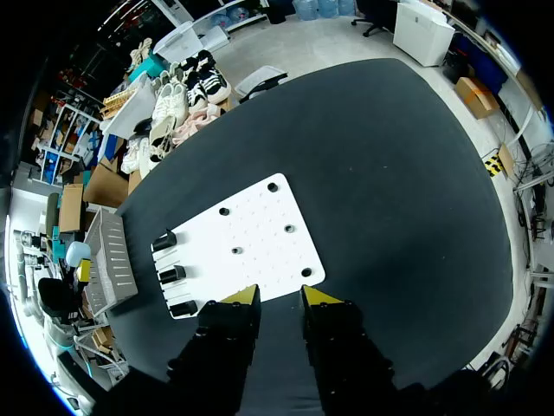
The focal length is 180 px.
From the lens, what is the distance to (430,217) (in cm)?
19.7

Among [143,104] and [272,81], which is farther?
[272,81]

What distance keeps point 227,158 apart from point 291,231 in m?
0.17

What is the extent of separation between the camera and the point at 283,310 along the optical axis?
234 mm

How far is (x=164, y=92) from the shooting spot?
61.6cm

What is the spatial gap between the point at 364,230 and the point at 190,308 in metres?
0.29

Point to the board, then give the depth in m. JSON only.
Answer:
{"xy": [251, 243], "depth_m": 0.248}

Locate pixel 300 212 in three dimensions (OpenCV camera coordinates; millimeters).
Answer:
(27, -6, 244)

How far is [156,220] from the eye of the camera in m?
0.32

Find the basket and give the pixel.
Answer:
(109, 259)

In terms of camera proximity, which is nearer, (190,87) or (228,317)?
(228,317)

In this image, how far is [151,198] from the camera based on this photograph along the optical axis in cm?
33.3

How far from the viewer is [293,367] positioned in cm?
21.6

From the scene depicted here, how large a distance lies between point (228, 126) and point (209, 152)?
59mm

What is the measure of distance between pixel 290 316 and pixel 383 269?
0.14 meters

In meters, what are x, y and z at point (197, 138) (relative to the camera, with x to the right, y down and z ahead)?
(-0.168, -0.161, 0.318)

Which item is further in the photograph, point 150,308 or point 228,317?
point 150,308

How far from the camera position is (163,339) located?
28.4 cm

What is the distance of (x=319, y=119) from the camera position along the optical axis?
0.26 meters
